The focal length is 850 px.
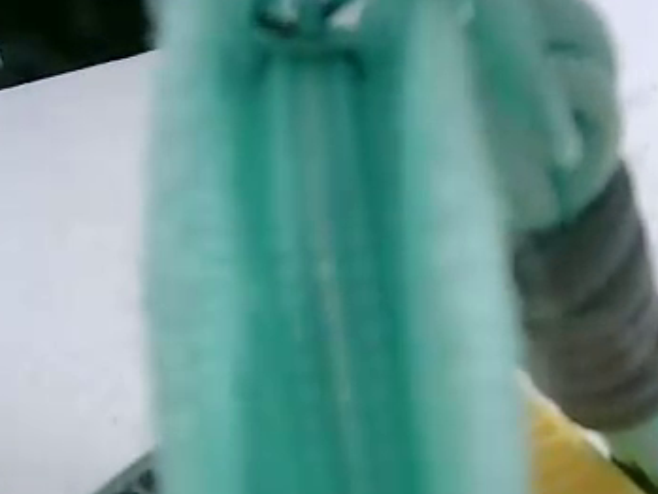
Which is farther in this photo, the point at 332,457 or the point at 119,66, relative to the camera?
the point at 119,66

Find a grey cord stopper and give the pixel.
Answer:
(600, 310)

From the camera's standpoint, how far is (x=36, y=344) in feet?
1.076

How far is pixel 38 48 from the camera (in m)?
0.709

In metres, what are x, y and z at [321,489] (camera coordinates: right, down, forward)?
(-0.001, 0.021, 0.074)

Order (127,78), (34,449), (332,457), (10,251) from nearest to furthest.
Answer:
(332,457), (34,449), (10,251), (127,78)

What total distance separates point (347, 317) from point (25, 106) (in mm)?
412

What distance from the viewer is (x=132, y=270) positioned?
1.153ft

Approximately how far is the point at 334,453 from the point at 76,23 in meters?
0.687

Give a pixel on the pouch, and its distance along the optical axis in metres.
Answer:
(321, 364), 0.075 metres

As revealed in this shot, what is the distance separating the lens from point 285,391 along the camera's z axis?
0.075 meters

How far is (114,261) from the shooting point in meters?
0.357

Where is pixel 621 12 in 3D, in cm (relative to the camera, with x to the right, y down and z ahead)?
(15.4, -12.4, 45.3)

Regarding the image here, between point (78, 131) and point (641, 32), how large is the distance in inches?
11.40

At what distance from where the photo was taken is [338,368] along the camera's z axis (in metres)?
0.075

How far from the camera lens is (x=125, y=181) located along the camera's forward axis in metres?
0.394

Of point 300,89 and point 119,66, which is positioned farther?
point 119,66

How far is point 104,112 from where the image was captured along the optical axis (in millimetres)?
435
